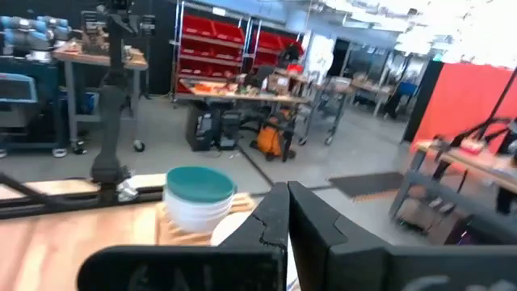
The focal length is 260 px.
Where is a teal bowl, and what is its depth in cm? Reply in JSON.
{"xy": [199, 184], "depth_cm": 62.4}
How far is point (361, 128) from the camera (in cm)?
557.0
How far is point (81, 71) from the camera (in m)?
2.515
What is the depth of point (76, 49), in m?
2.476
